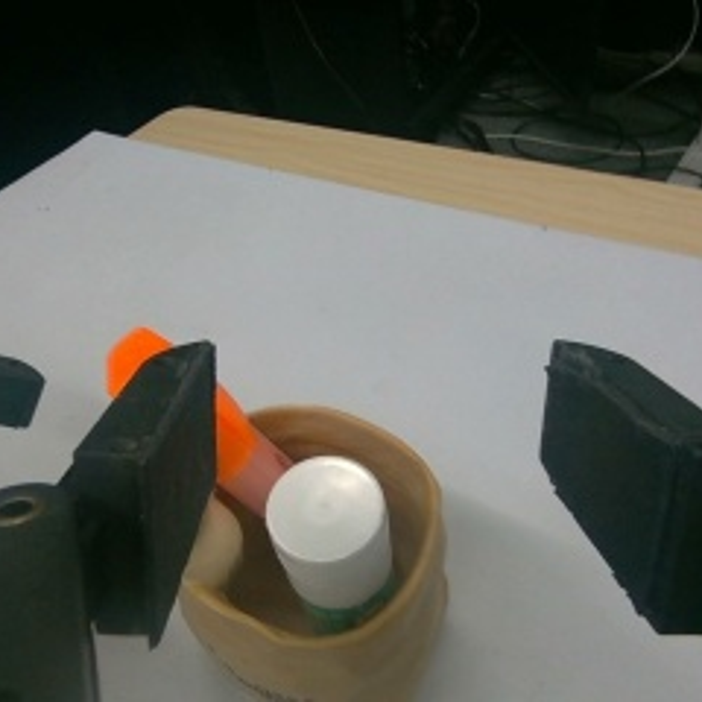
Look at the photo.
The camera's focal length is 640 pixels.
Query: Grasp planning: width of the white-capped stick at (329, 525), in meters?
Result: 0.024m
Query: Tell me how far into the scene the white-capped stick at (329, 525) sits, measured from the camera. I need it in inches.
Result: 5.1in
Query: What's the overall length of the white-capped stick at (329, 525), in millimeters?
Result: 34mm
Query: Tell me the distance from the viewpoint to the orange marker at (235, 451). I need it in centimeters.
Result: 16.0cm
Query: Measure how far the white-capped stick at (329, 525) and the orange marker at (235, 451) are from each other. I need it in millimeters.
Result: 39mm
